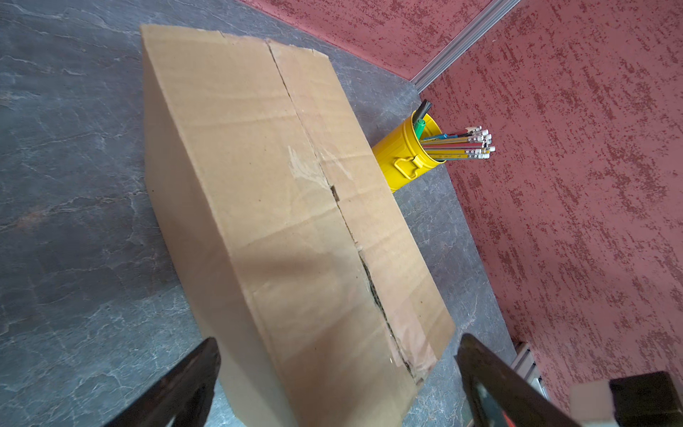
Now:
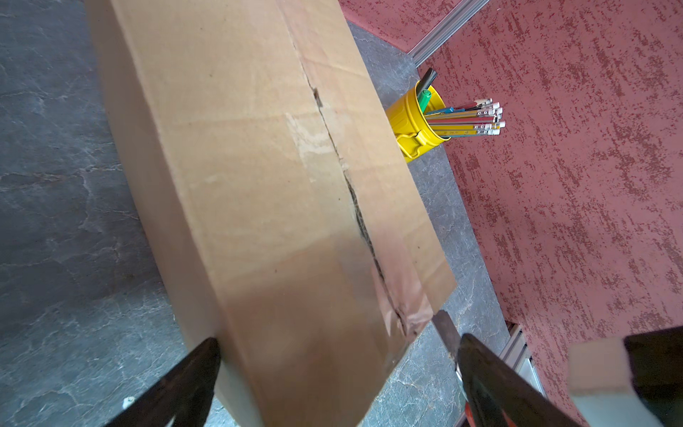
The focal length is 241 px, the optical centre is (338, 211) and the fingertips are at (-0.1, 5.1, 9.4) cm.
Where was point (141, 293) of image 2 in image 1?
[172, 296]
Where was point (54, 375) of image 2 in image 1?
[104, 360]
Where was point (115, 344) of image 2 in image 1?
[151, 338]
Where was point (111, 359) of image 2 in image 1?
[147, 350]
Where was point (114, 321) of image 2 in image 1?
[151, 318]
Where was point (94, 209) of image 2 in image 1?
[138, 225]
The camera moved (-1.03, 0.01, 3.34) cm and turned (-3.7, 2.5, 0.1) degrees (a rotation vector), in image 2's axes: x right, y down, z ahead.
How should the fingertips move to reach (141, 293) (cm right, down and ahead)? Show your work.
Same point in image 1: (172, 296)
Lens distortion: small
With the camera's turn undone = (172, 296) rotated by (3.7, -2.5, -0.1) degrees = (160, 282)
Disparity in x = 160 - 141 = 19 px
Pixels from centre = 160 - 338 = -178 px
Depth = (focal length * move right - pixels from centre * move ahead) / disparity = (241 * (-1.03) - (-178) * 3.34) / 19 = (-248.23 - (-594.52)) / 19 = 346.29 / 19 = 18.2 cm
Right of the camera ≈ -14.9 cm
Down from the camera ≈ 5.8 cm
Offset = (right, down, depth) - fingertips = (-14.9, 5.8, 18.2) - (-0.1, 5.1, 9.4) = (-14.8, 0.7, 8.8) cm
Would the fingertips close on that exact spot? no
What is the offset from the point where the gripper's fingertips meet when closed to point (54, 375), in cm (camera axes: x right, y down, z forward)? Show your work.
Same point in image 1: (104, 360)
Lens distortion: small
With the camera's turn undone = (104, 360) rotated by (3.7, -2.5, -0.1) degrees = (92, 346)
Disparity in x = 92 - 54 = 38 px
Pixels from centre = 92 - 338 = -246 px
Depth = (focal length * move right - pixels from centre * move ahead) / disparity = (241 * (-1.03) - (-246) * 3.34) / 38 = (-248.23 - (-821.64)) / 38 = 573.41 / 38 = 15.1 cm
Right of the camera ≈ -17.9 cm
Down from the camera ≈ 9.6 cm
Offset = (right, down, depth) - fingertips = (-17.9, 9.6, 15.1) - (-0.1, 5.1, 9.4) = (-17.8, 4.5, 5.7) cm
Would the fingertips close on that exact spot? no
